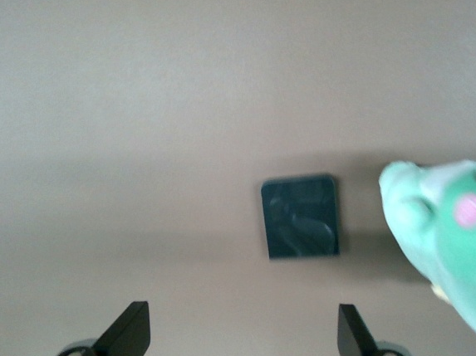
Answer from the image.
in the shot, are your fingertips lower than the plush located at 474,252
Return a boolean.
True
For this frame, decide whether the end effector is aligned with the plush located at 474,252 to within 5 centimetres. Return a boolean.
False
